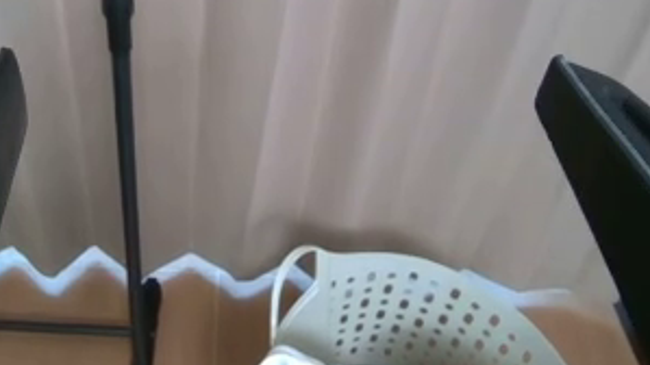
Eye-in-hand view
What depth would a depth sensor at the camera report for the surface at (105,116)?
Answer: Maybe 3.8 ft.
What depth would a depth sensor at the camera report for the surface at (394,183)?
Answer: Maybe 4.3 ft.
What depth would a depth sensor at the camera report for the surface at (20,340)?
Answer: Maybe 4.4 ft.
What depth would a depth sensor at the camera report for the surface at (648,85)?
Answer: Maybe 3.9 ft.
What depth would a depth sensor at the camera report for the surface at (525,146)?
Answer: Maybe 4.2 ft.
